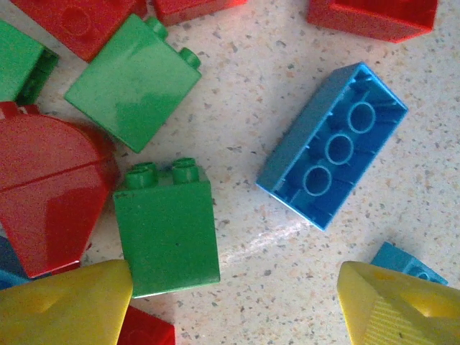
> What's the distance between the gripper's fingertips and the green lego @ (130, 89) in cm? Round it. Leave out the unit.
7
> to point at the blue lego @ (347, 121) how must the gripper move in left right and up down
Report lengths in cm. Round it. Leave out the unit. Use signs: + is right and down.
(5, -4)
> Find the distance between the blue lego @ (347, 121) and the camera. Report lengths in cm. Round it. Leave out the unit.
11
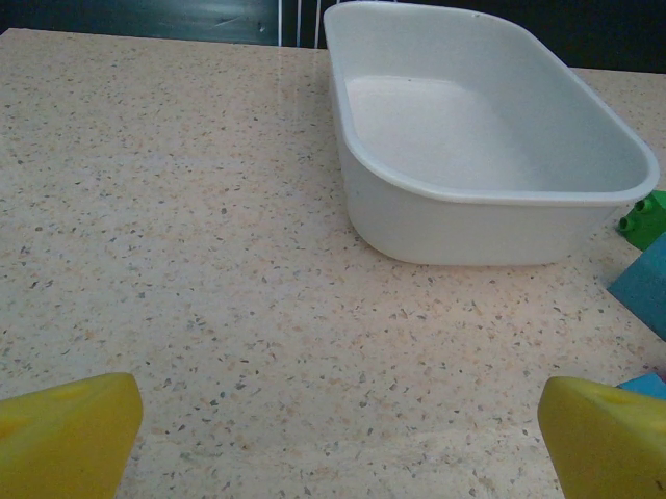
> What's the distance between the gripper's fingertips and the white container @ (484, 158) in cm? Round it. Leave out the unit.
25
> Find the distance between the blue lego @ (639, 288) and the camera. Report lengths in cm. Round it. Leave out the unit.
22
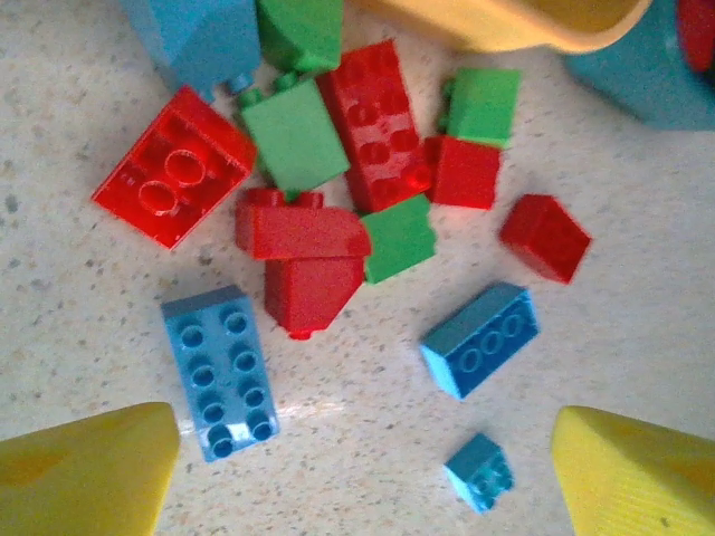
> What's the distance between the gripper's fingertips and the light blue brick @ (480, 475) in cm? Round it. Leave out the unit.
20
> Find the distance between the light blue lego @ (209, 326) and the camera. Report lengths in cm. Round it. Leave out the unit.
16
